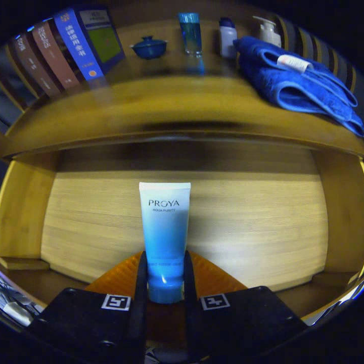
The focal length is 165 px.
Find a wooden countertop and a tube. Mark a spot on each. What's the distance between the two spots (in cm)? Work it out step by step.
Wooden countertop: pixel (164, 108), depth ≈ 13.8 cm
Tube: pixel (164, 230), depth ≈ 11.8 cm
Offset across the image ≈ 12.1 cm
Depth offset = 13.8 - 11.8 = 2.0 cm
Straight-line distance = sqrt(offset across the image^2 + depth offset^2) = sqrt(12.1^2 + 2.0^2) = 12.3 cm
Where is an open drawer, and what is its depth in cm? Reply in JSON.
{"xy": [251, 222], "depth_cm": 19.5}
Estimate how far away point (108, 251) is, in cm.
21.1
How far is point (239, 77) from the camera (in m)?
0.156
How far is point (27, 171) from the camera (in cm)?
19.6
